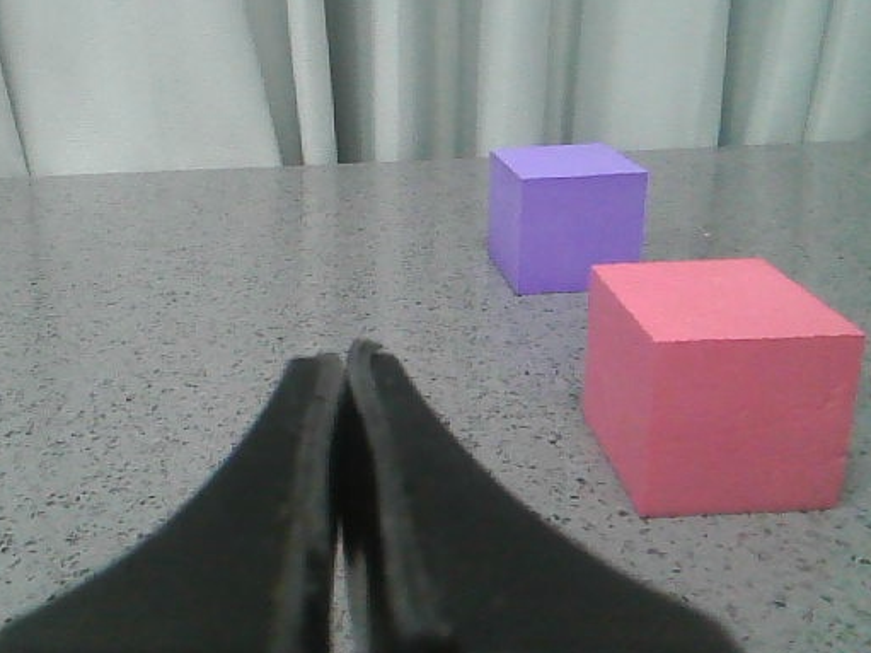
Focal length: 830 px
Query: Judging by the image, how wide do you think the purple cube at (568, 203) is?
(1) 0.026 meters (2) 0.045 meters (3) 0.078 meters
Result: 3
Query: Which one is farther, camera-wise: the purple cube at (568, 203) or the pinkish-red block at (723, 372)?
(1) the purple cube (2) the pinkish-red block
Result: 1
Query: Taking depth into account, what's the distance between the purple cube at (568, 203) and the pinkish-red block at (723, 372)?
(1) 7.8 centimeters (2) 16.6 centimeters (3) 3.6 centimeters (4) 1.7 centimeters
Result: 2
